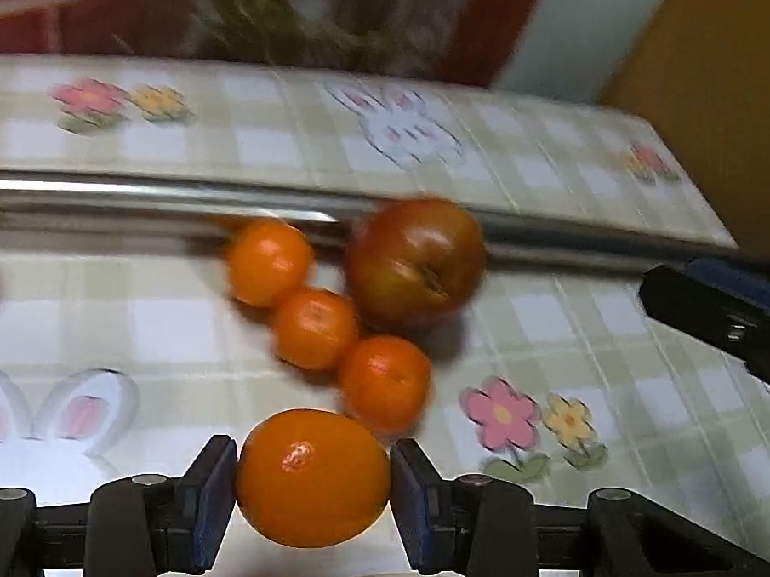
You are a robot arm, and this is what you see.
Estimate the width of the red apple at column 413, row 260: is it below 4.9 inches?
Yes
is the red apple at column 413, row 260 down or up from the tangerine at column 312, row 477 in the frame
up
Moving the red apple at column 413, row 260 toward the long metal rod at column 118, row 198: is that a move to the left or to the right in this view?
left
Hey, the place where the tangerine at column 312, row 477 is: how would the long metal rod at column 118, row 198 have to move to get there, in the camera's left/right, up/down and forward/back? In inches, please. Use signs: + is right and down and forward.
3.3, 3.2, -5.1
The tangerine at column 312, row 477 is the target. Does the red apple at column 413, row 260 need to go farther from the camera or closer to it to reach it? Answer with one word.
closer
